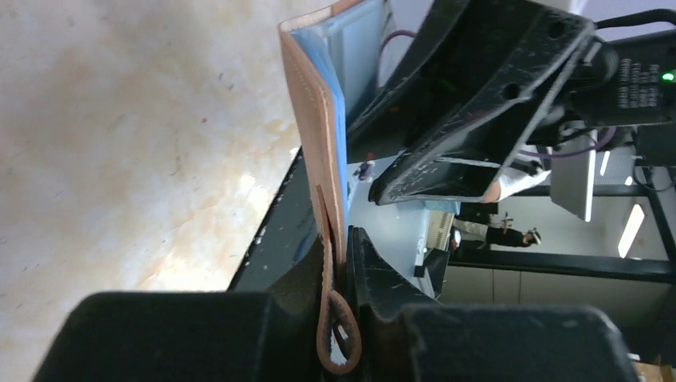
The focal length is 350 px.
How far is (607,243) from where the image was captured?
13.238 feet

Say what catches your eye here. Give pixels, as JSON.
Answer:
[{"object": "tan leather", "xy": [315, 111]}]

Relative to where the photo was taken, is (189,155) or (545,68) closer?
(545,68)

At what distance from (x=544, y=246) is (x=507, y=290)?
756 millimetres

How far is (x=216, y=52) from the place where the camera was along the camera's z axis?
9.81 inches

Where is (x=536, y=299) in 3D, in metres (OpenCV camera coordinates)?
(2.206, 1.241, 3.898)

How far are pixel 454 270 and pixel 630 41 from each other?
4.258 m

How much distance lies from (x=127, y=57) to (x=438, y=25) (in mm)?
172

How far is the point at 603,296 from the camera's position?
11.906 ft

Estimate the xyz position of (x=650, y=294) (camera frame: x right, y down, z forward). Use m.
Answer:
(3.115, 1.048, 3.462)

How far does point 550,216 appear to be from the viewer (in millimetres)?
4350

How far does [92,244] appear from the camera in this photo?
0.173 metres

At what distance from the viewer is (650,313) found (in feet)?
11.500

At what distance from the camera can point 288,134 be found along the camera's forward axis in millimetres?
337

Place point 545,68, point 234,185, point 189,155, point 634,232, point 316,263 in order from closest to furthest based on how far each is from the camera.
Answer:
point 316,263 → point 545,68 → point 189,155 → point 234,185 → point 634,232

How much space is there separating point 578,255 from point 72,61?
4576 millimetres

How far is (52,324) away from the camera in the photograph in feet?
0.516
